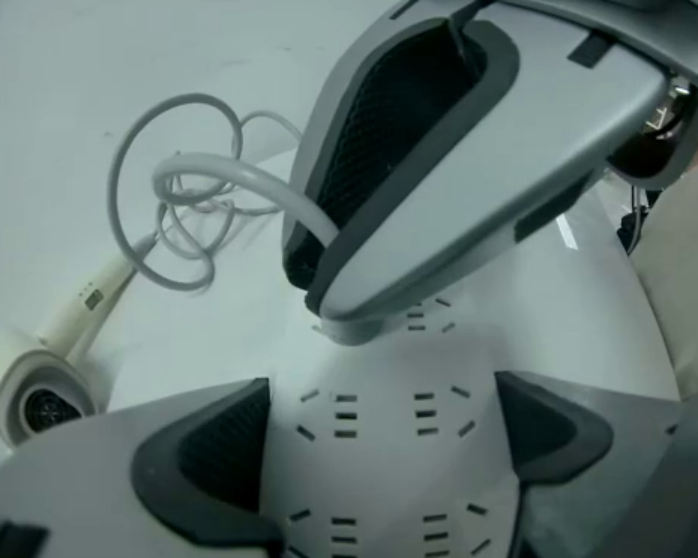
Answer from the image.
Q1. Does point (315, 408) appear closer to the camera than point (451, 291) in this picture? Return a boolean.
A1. True

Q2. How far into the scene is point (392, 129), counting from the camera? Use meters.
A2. Depth: 0.084 metres.

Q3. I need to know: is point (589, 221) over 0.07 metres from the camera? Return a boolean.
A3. True

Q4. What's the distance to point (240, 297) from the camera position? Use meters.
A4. Close to 0.159 metres.

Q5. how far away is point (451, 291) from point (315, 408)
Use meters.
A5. That's roughly 0.077 metres.

